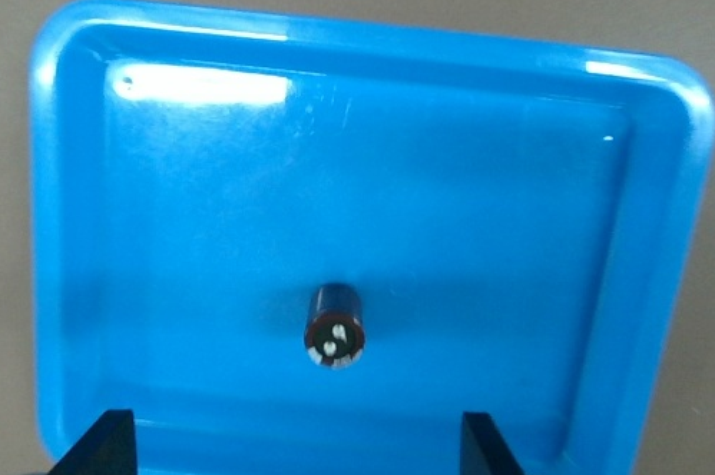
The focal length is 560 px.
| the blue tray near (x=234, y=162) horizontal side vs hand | Left. |
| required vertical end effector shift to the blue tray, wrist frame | Up: 88 millimetres. |
